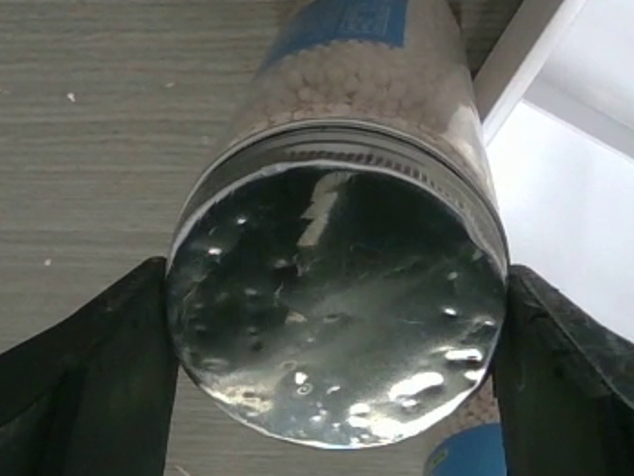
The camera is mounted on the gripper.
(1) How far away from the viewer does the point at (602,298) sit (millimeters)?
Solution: 290
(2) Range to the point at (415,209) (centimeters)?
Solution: 11.9
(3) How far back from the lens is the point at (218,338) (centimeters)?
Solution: 13.0
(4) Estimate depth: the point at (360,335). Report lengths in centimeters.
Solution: 12.7
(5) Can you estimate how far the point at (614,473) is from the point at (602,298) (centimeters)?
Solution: 23.1
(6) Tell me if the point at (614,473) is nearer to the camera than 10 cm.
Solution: yep
